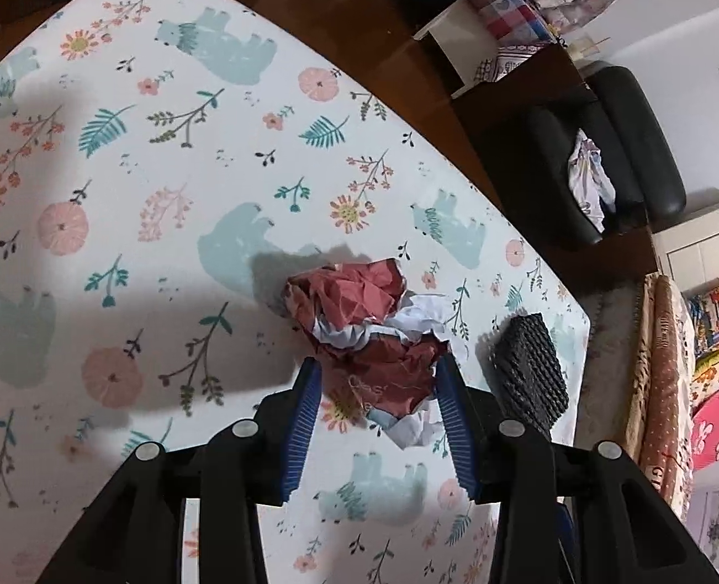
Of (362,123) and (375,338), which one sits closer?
(375,338)

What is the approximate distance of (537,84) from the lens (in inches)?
35.99

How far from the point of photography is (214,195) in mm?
127

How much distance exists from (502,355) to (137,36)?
0.911ft

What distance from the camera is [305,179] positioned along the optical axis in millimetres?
153

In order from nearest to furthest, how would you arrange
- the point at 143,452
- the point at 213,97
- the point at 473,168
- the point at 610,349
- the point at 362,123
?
1. the point at 143,452
2. the point at 213,97
3. the point at 362,123
4. the point at 610,349
5. the point at 473,168

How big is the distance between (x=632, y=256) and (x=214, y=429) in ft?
4.31

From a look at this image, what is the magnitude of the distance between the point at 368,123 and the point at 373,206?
5.0 centimetres

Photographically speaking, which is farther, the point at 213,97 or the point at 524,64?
the point at 524,64

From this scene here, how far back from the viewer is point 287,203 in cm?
14.7

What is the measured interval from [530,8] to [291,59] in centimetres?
137.9

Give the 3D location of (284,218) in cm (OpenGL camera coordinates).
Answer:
(-3.3, 3.2, -14.5)

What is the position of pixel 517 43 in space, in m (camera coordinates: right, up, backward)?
(0.573, 0.920, -0.909)

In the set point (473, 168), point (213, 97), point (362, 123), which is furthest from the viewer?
point (473, 168)

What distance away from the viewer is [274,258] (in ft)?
0.46

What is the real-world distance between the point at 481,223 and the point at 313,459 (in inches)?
7.18

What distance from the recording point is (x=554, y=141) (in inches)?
38.11

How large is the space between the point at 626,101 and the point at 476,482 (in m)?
1.81

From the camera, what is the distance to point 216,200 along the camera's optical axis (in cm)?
12.7

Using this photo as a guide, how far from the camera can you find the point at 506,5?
2.765 feet

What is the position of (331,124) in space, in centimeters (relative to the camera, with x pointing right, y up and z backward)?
(-1.6, 8.9, -16.5)

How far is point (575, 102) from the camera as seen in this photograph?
1004 millimetres

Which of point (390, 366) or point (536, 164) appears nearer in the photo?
point (390, 366)
